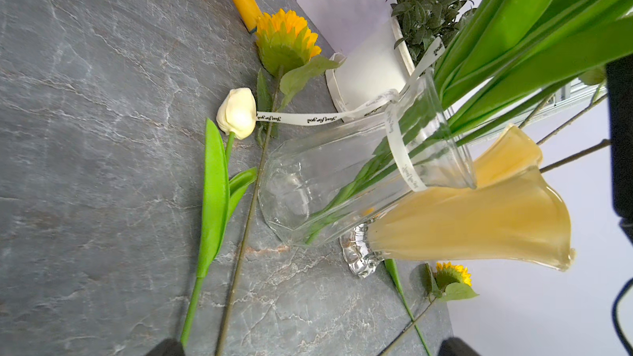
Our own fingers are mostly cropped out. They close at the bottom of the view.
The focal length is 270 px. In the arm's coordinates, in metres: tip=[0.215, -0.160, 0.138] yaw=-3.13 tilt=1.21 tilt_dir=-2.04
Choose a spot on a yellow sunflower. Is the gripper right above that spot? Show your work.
Yellow sunflower: pixel (285, 36)
Going straight down, the gripper lands at: (148, 355)
Error right in the image ~ 0.043 m
Error up in the image ~ 0.307 m
Image right, in the arm's axes = (cos(yaw), sin(yaw)) = (cos(-3.13), sin(-3.13)) = (-1.000, -0.012)
Image up, in the arm's axes = (-sin(yaw), cos(yaw)) = (0.012, -1.000)
Move = error right * image right + error up * image up = 0.043 * (-1.000, -0.012) + 0.307 * (0.012, -1.000) = (-0.039, -0.308) m
Target = tip + move = (0.215, -0.160) + (-0.039, -0.308) = (0.176, -0.468) m
Length of the move = sqrt((-0.039)**2 + (-0.308)**2) = 0.310 m
Lined up (within 0.02 m)? 0.310 >= 0.02, so no
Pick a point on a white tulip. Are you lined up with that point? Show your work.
White tulip: pixel (237, 112)
Going straight down, the gripper lands at: (148, 355)
Error right in the image ~ 0.012 m
Error up in the image ~ 0.183 m
Image right, in the arm's axes = (cos(yaw), sin(yaw)) = (cos(-3.13), sin(-3.13)) = (-1.000, -0.012)
Image up, in the arm's axes = (-sin(yaw), cos(yaw)) = (0.012, -1.000)
Move = error right * image right + error up * image up = 0.012 * (-1.000, -0.012) + 0.183 * (0.012, -1.000) = (-0.010, -0.183) m
Target = tip + move = (0.215, -0.160) + (-0.010, -0.183) = (0.205, -0.343) m
Length of the move = sqrt((-0.010)**2 + (-0.183)**2) = 0.183 m
Lined up (within 0.02 m)? 0.183 >= 0.02, so no
